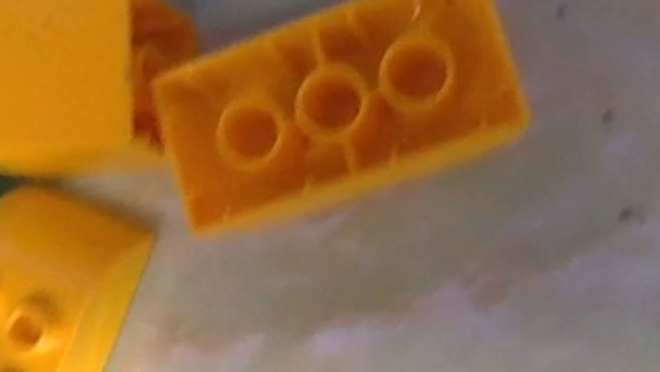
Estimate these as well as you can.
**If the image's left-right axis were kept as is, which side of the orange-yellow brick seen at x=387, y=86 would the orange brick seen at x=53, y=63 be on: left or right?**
left

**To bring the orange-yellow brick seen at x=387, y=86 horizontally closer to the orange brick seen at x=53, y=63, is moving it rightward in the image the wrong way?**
yes

